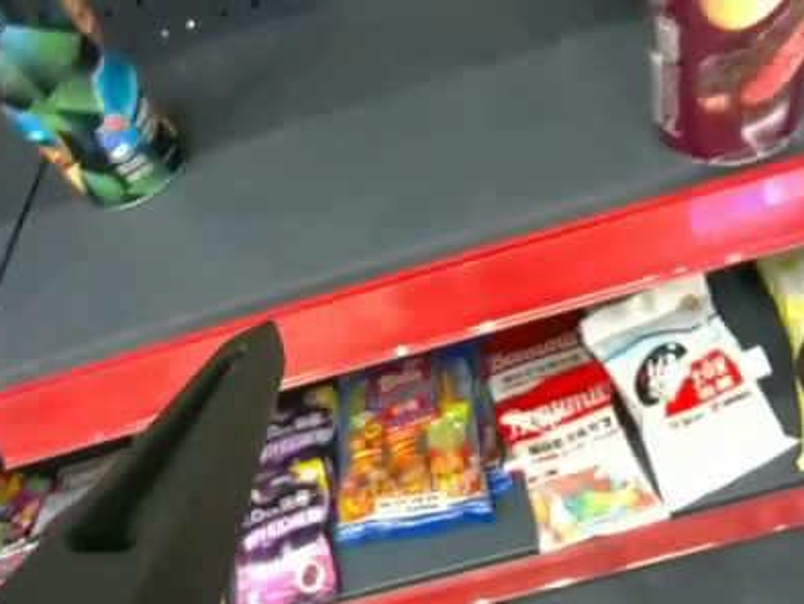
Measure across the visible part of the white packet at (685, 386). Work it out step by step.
Real size ≈ 13.2 cm
Opposite edges: (630, 414), (749, 355)
Size in pixels = sqrt((749 - 630)^2 + (414 - 355)^2) = 133 px
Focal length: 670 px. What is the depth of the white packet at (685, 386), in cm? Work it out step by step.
Depth = focal length * real size / size in pixels = 670 * 13.2 / 133 = 66.5 cm
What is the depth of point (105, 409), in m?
0.337
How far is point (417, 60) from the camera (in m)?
0.398
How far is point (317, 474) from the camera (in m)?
0.717
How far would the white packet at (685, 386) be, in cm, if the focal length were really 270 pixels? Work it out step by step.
Depth = focal length * real size / size in pixels = 270 * 13.2 / 133 = 26.8 cm
